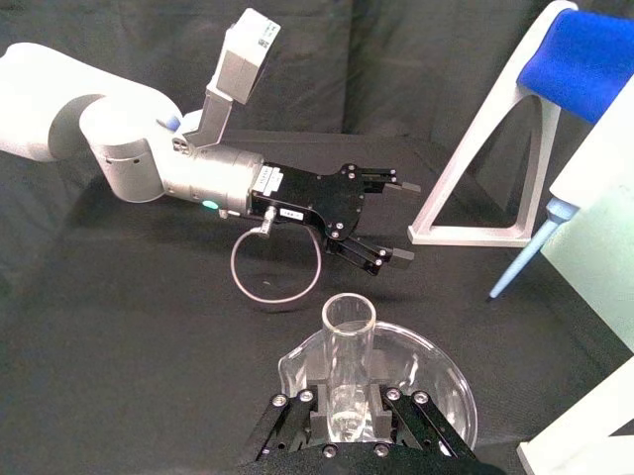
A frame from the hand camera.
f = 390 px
Input: Please tell me the depth of the point at (495, 279) as seen from the camera. Report lengths in centimeters. Reply in plain English.
Output: About 46 cm from the camera.
Input: Can you tell how far the point at (65, 74) is from the camera? Report lengths in centimeters. Reply in plain English.
Output: I'd say 35 cm.
Input: Report the depth difference of the point at (578, 135) with respect to the point at (80, 336). Report lengths in centimeters. Reply in plain English.
Output: Close to 38 cm.
Input: Estimate how far from the lens the point at (212, 192) is. Report lengths in centimeters. Reply in plain English.
Output: I'd estimate 34 cm.
Input: The point at (284, 406) nearer to the lens than the point at (341, 93)?
Output: Yes
